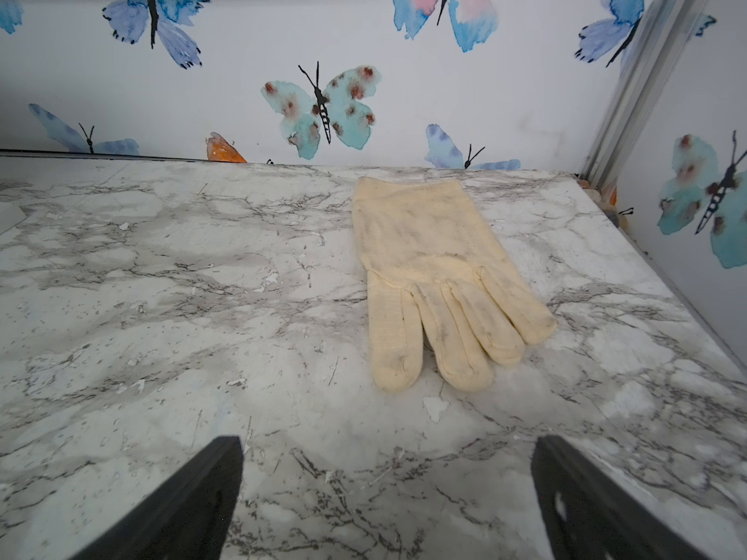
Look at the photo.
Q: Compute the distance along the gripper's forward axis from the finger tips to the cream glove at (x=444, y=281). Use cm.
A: 16 centimeters.
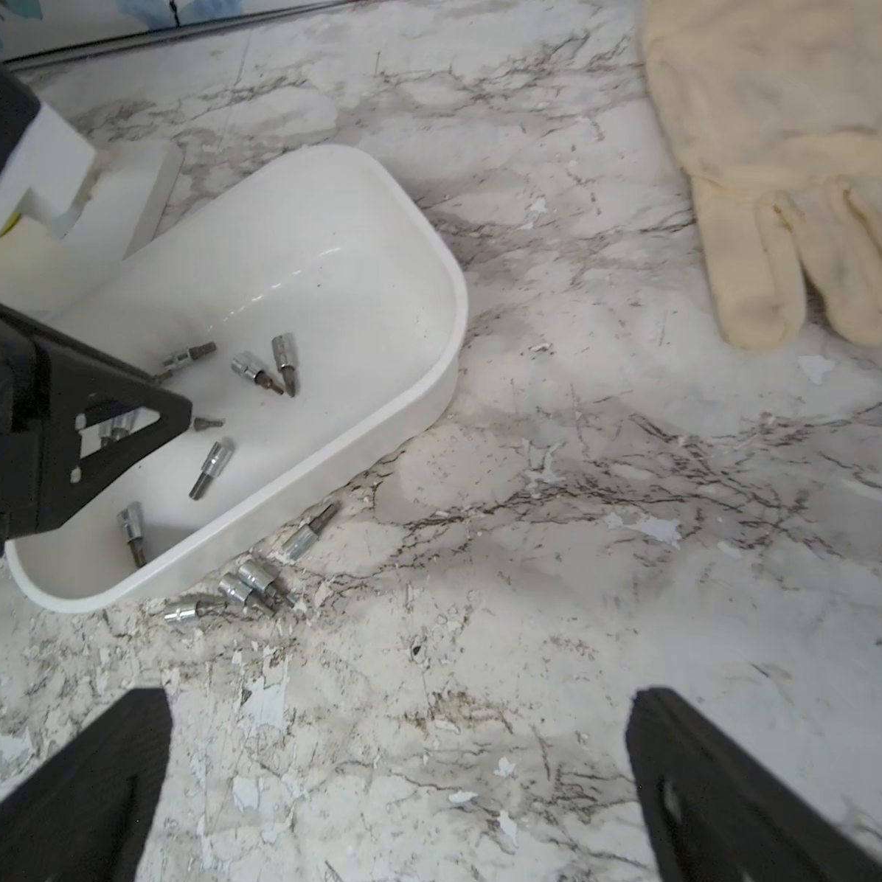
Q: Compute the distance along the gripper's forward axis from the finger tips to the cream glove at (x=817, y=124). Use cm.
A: 25 centimeters.
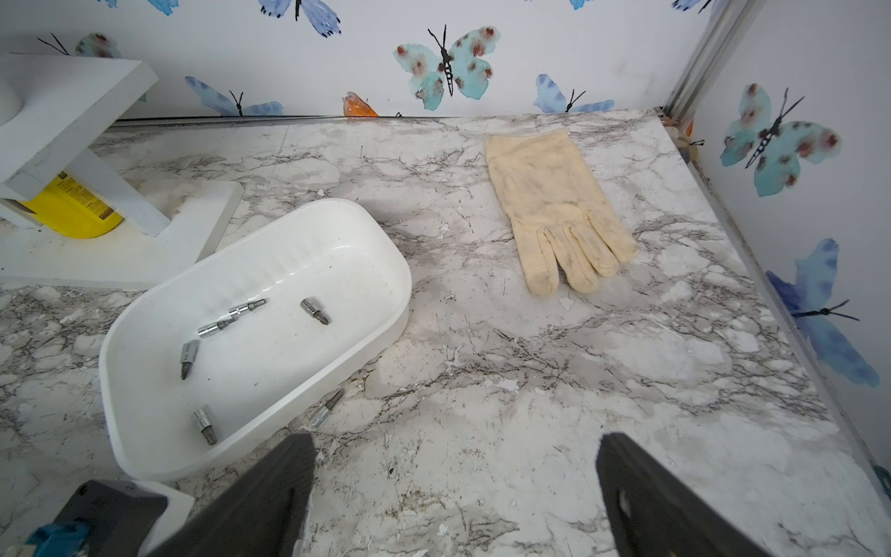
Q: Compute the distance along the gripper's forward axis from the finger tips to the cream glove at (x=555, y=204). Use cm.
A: 32 centimeters.
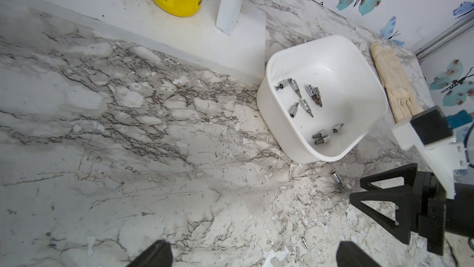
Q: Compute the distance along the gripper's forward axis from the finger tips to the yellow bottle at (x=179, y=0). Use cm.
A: 23 centimeters.
